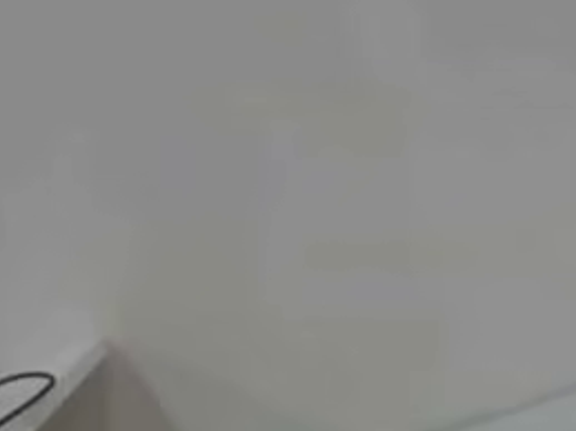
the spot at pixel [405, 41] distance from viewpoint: 0.628 m
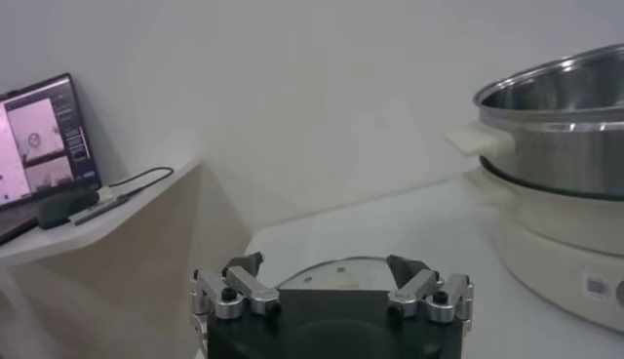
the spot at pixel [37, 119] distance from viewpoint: 0.695 m
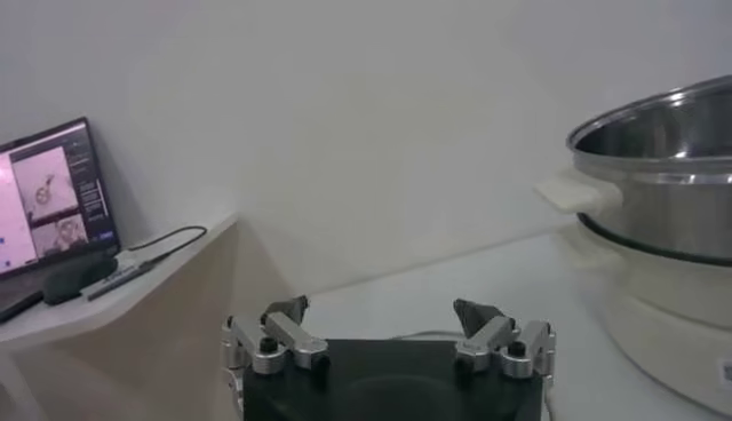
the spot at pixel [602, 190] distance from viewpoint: 0.297 m
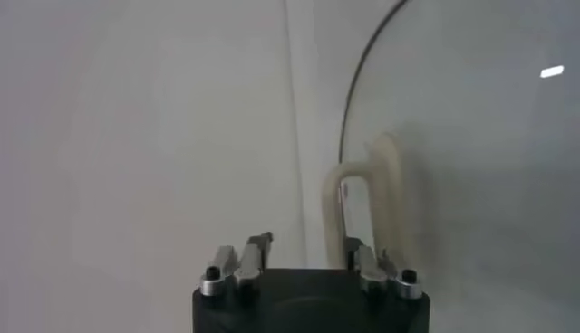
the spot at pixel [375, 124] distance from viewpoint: 0.255 m
